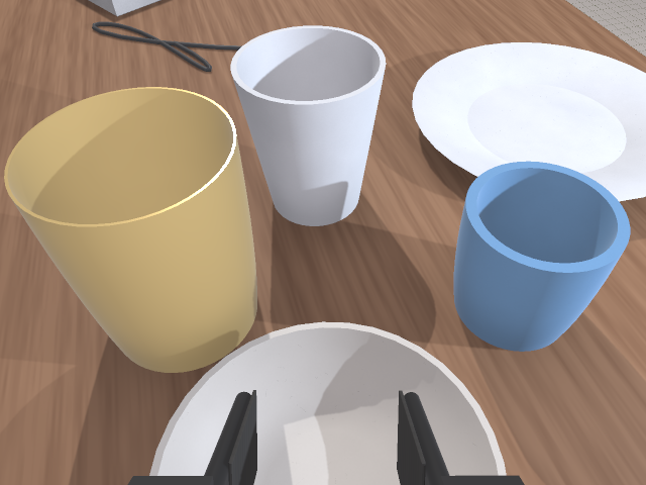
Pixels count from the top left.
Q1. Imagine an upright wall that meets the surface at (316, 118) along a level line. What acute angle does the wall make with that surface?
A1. About 7 deg.

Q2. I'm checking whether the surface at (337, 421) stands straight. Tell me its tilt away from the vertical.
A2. About 90 deg.

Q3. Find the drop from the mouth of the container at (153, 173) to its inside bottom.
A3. About 0.10 meters.

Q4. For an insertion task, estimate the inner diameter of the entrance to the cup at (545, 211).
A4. About 0.06 meters.

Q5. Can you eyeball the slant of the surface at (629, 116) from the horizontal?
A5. About 22 deg.

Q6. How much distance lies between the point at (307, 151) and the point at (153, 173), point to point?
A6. About 0.08 meters.

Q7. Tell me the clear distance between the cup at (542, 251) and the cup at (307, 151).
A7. About 0.07 meters.

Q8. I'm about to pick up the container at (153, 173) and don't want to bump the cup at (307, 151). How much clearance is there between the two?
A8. About 0.03 meters.

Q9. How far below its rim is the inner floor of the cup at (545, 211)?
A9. About 0.06 meters.

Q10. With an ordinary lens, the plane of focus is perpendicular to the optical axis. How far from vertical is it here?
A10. About 48 deg.

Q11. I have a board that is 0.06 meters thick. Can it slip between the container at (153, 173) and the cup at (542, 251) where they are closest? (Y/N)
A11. Y.

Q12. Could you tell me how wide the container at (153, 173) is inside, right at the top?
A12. About 0.08 meters.

